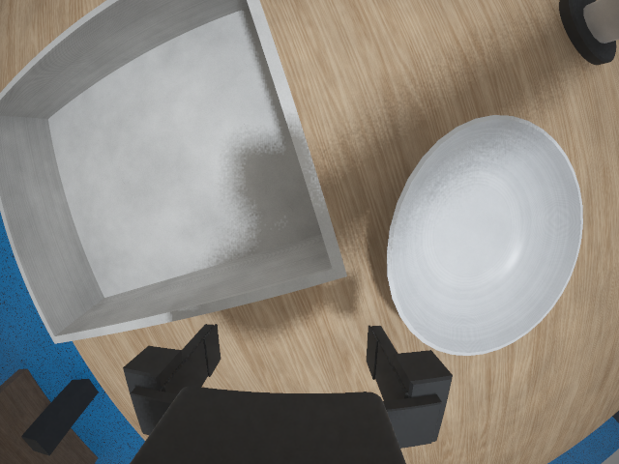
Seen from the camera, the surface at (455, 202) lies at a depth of 21.9 cm.
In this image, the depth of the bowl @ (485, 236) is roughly 22.5 cm.
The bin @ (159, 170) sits 21.4 cm from the camera.
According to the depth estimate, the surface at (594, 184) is 21.6 cm from the camera.
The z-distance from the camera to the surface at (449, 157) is 19.2 cm.
